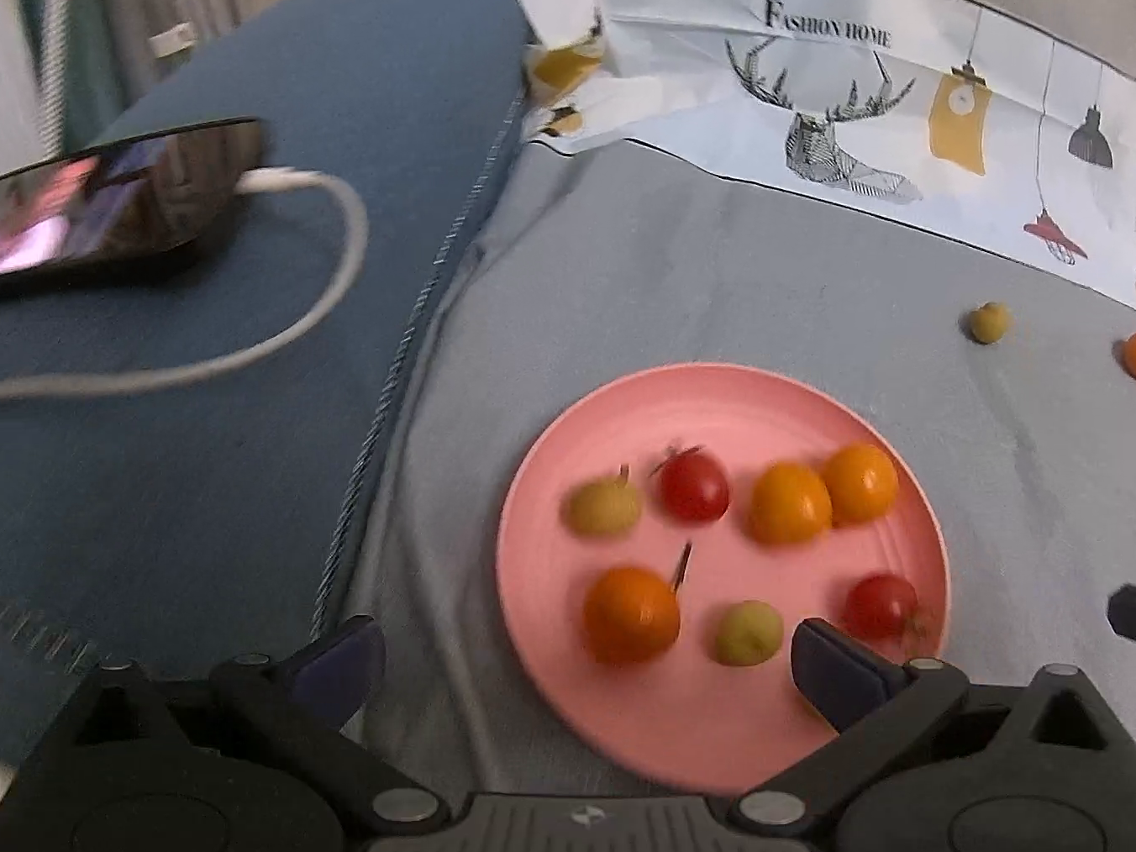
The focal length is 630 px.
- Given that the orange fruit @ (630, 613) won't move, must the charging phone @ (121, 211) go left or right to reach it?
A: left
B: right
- B: right
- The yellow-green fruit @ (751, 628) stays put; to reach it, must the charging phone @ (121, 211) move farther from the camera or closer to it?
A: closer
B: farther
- B: farther
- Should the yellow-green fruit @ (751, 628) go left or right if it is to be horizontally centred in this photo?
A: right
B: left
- B: left
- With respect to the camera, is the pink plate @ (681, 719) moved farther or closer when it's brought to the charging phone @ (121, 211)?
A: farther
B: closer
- B: closer
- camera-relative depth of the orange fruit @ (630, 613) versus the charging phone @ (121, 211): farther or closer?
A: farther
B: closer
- A: farther
